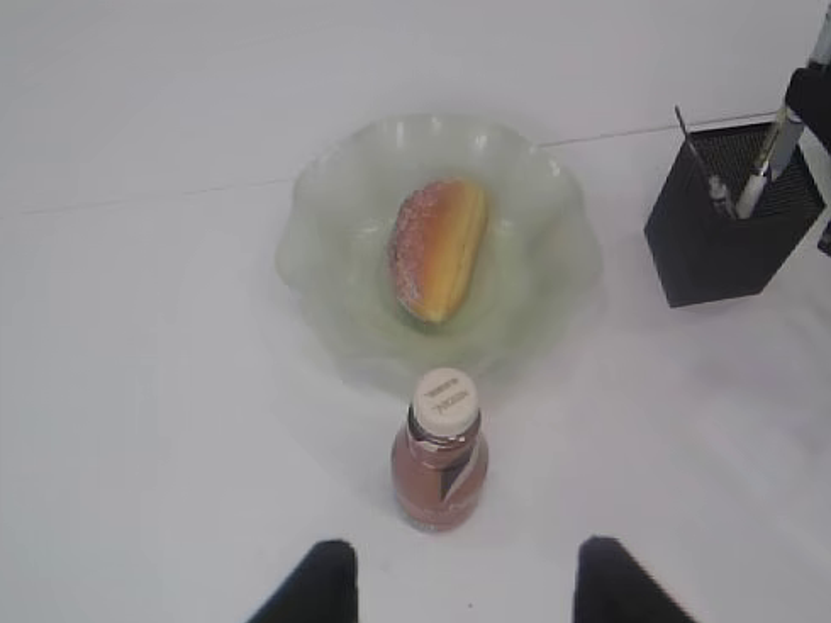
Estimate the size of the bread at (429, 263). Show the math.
Actual size ≈ 10.1 cm
Edges: (414, 315), (453, 181)
Size in the image = √((453 - 414)² + (315 - 181)²) = 140 px
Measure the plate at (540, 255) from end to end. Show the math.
Actual size ≈ 21.5 cm
Edges: (319, 339), (555, 161)
Size in the image = √((555 - 319)² + (339 - 161)²) = 296 px
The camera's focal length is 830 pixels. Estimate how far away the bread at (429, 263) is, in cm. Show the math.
Depth = focal length × actual size / size in the image = 830 × 10.1 / 140 = 59.9 cm
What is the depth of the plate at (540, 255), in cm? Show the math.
Depth = focal length × actual size / size in the image = 830 × 21.5 / 296 = 60.3 cm
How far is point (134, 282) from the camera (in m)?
0.61
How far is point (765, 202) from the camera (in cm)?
54.5
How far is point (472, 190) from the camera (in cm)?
59.3
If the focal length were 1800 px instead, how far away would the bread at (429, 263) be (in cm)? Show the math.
Depth = focal length × actual size / size in the image = 1800 × 10.1 / 140 = 129.9 cm
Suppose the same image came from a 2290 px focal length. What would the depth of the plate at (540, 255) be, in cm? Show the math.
Depth = focal length × actual size / size in the image = 2290 × 21.5 / 296 = 166.3 cm
